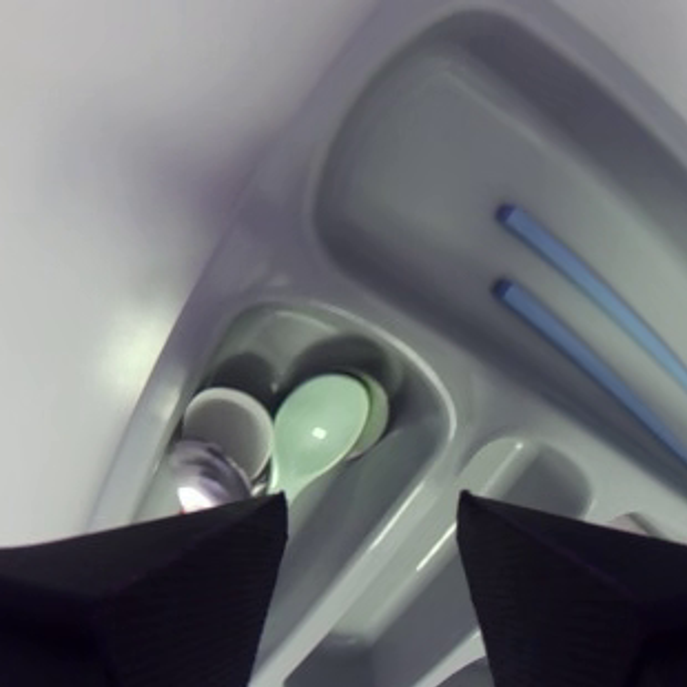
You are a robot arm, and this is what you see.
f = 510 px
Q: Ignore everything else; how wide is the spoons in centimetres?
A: 2.4
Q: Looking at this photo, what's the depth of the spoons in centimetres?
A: 14.2
